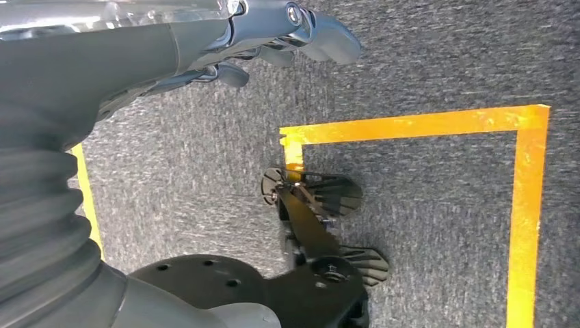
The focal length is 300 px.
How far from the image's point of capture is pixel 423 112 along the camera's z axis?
30.0 centimetres

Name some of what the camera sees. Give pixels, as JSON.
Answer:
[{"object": "grey floor", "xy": [423, 62]}]

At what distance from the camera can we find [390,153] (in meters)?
0.32

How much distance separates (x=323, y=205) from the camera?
0.33 meters
